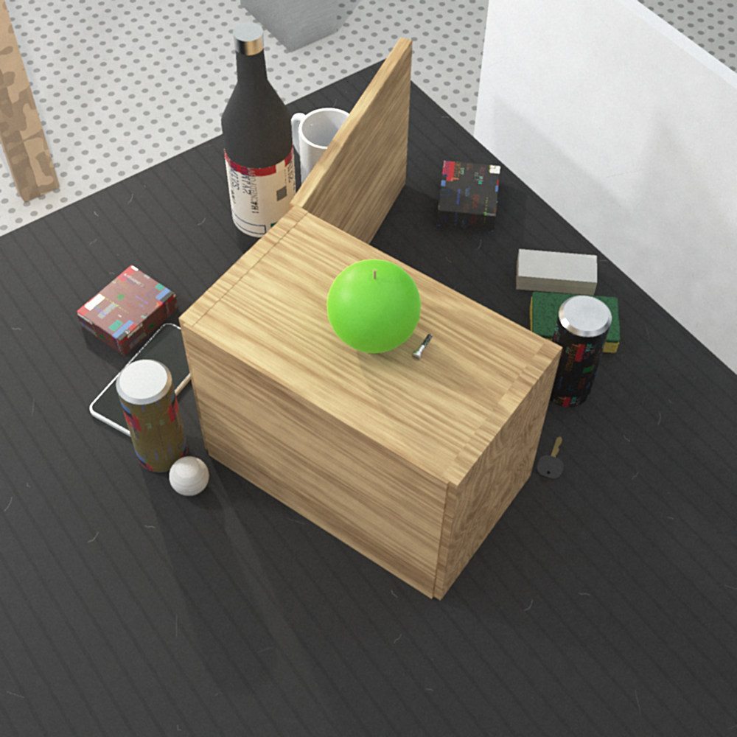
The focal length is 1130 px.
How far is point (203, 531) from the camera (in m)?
1.135
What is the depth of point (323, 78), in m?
2.925
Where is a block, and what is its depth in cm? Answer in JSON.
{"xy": [556, 272], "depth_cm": 131.0}
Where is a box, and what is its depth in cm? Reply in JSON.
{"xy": [127, 310], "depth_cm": 126.4}
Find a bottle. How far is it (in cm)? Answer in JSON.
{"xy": [256, 143], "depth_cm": 119.7}
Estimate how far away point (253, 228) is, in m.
1.305
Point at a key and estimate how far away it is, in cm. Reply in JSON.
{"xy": [551, 463], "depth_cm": 118.2}
